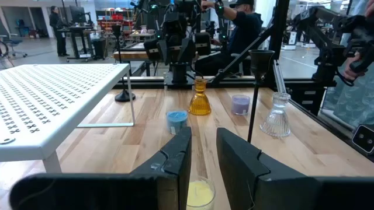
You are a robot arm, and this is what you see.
What is the forward (approach-axis) distance from the jaw tips to the yellow cup at [198, 194]? I need it in centimetres. Return JSON.
Answer: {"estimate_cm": 9.2}
how about the yellow cup at [198, 194], up or down from the tool axis in the gripper cam? Return JSON.
Answer: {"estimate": "down"}
